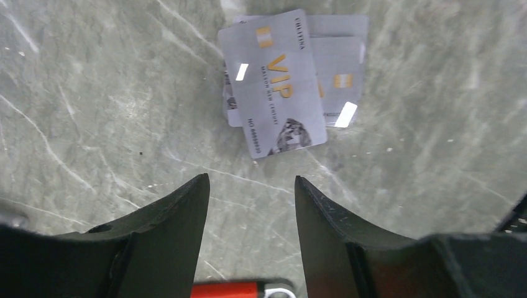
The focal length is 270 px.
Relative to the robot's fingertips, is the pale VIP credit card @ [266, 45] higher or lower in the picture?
higher

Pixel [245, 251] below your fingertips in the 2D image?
yes

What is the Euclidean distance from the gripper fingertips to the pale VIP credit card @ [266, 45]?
84 millimetres

